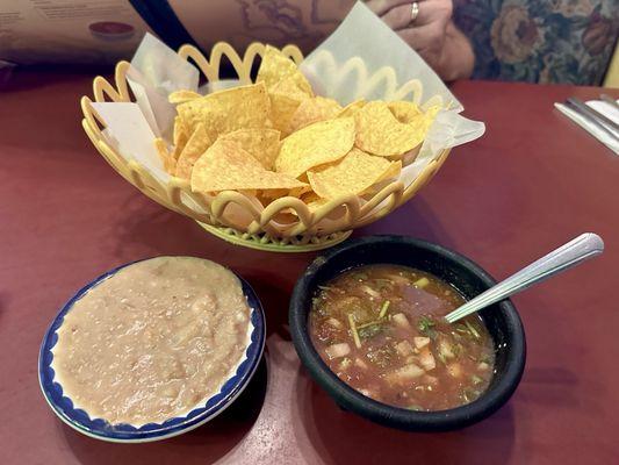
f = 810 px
Query: how far is the blue rimmed bowl at pixel <150, 428> from the metal spoon at pixel <534, 273> in real life
Answer in centimetres. Roughly is fine. Number only.
Result: 22
Query: Looking at the picture, what's the actual width of the blue rimmed bowl at pixel <150, 428>? Answer in centimetres. Roughly is fine. Number only.
Result: 11
Query: Which is of larger size, the pile of tortilla chips or the tortilla chip at pixel <235, 171>?
Result: pile of tortilla chips
